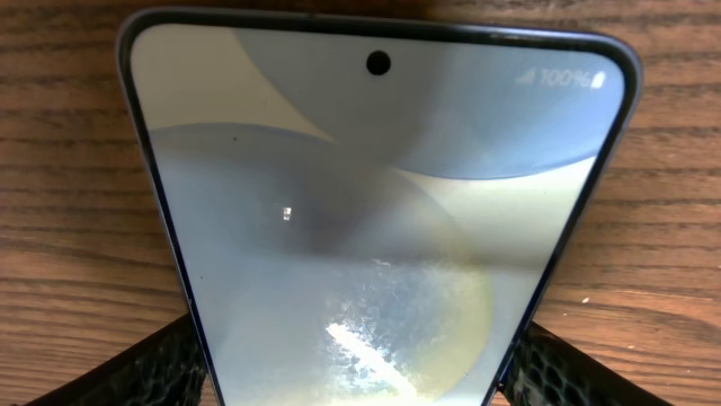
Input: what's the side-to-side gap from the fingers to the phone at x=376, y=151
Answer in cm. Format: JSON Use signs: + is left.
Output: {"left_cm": -0.3}
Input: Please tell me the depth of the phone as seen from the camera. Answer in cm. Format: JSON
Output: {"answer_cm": 5.8}
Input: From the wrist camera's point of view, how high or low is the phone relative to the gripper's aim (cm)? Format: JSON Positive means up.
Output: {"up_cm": 5.4}
